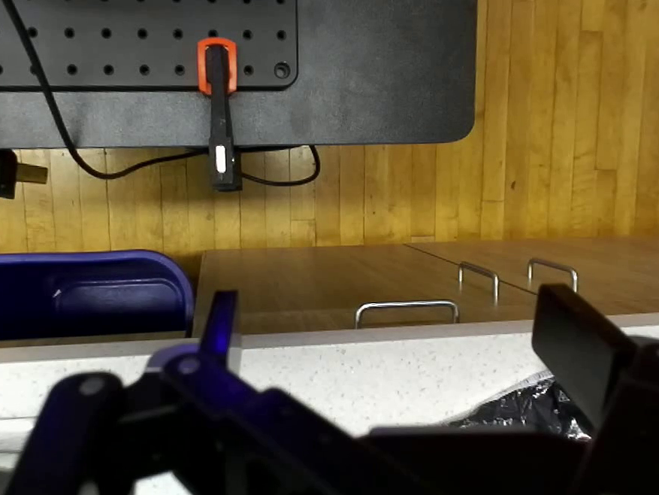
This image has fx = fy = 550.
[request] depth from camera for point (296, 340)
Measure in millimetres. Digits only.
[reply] 420
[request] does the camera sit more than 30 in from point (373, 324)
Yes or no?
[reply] no
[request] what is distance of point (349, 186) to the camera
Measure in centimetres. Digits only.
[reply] 131.6
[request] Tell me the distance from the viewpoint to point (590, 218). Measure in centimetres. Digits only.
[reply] 147.1
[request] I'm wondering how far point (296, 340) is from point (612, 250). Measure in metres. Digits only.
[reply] 0.944
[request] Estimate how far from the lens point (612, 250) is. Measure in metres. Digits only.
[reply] 1.155
